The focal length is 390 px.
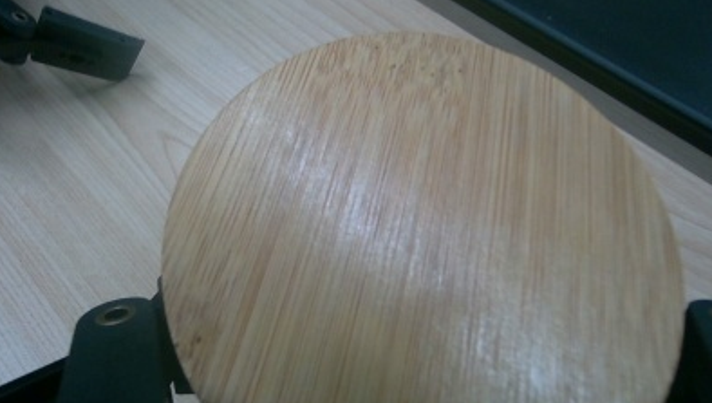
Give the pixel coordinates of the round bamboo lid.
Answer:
[425,239]

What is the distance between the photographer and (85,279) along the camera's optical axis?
15.3cm

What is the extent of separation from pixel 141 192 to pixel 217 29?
0.10 m

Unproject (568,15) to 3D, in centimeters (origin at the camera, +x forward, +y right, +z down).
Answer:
(20.5, 11.2, -9.8)

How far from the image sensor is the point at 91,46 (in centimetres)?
17.2

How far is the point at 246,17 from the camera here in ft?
0.72

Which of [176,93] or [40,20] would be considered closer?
[40,20]

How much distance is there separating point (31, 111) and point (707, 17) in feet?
1.14

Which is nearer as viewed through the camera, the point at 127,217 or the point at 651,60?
the point at 127,217

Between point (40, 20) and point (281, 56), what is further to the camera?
point (281, 56)

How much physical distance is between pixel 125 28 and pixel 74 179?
96 millimetres

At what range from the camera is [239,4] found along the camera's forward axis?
0.733 feet

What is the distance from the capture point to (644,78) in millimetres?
187

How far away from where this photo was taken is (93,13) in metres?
0.22

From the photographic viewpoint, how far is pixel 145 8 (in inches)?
8.76

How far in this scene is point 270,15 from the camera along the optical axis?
220 mm

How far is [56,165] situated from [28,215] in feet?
0.08

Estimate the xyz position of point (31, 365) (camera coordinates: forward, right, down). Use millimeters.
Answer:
(139, -116, 59)
